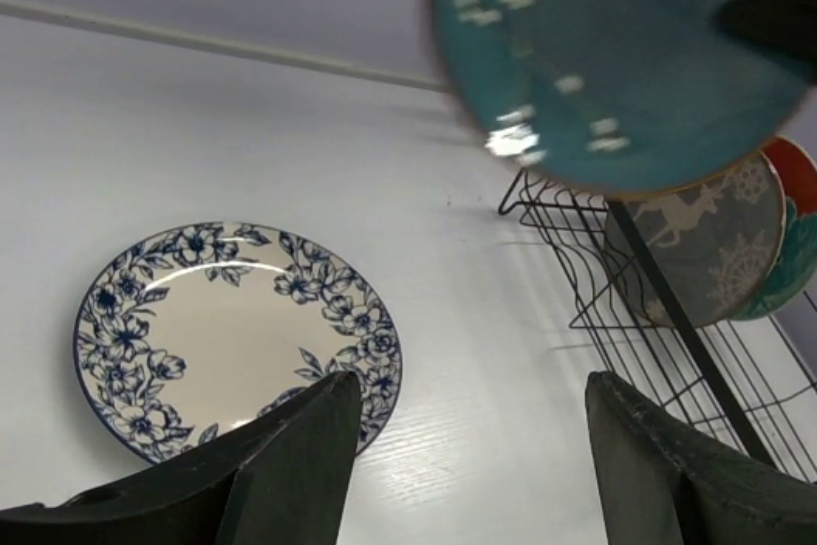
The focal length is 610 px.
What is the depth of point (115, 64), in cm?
52.7
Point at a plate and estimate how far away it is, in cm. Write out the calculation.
Pixel: (214, 321)
Edges: (74, 348), (395, 330)
Apparent span = sqrt((395 - 74)^2 + (348 - 330)^2) = 322 px
Physical span: about 21.3 cm
Distance = focal length * physical span / apparent span = 610 * 21.3 / 322 = 40.4 cm
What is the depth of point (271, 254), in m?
0.476
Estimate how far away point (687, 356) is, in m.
0.687
